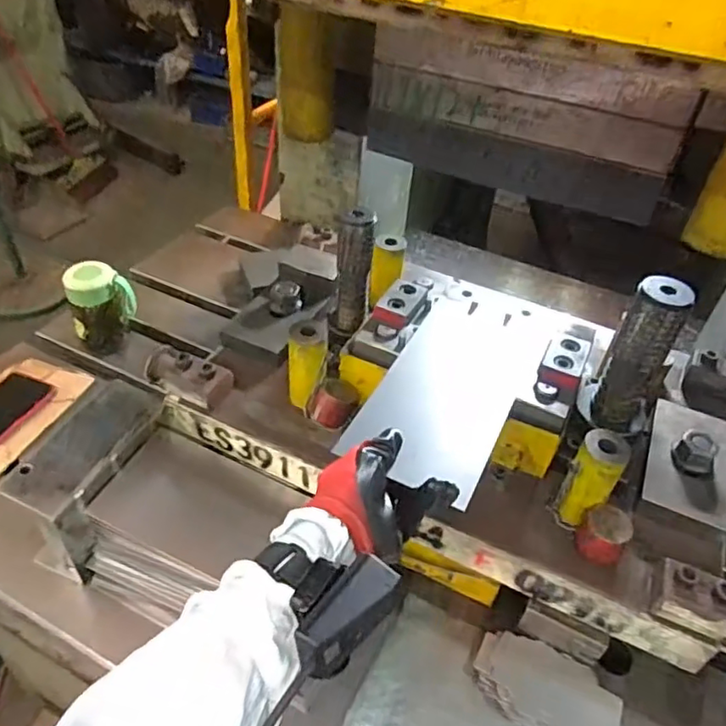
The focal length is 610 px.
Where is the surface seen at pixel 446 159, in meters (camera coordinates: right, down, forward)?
(0.066, -0.160, 0.479)

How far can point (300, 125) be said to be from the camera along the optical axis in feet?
1.499

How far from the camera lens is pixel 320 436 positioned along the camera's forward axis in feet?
2.101

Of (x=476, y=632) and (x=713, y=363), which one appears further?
(x=713, y=363)

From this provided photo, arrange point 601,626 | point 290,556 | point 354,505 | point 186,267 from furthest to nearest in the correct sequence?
point 186,267
point 601,626
point 354,505
point 290,556

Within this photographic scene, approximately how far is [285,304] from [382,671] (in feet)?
1.385

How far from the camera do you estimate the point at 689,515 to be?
22.49 inches

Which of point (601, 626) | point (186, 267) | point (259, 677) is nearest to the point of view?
point (259, 677)

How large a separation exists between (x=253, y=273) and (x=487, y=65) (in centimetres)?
69.2

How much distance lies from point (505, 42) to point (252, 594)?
34.8 centimetres

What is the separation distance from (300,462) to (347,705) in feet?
0.757

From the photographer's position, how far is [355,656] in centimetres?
59.8

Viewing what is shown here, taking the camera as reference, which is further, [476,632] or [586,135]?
[476,632]

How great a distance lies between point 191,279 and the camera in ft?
3.432

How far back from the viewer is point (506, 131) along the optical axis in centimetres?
43.1

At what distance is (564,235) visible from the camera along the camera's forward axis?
231.4cm

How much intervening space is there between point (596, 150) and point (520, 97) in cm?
6.3

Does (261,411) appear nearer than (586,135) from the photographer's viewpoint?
No

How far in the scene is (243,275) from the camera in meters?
1.052

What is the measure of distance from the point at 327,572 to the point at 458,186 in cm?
181.8

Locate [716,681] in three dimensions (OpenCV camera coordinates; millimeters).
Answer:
(348, 314, 600)

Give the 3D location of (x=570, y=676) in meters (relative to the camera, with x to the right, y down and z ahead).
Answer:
(0.195, 0.295, 0.572)

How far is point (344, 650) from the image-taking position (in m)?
0.336
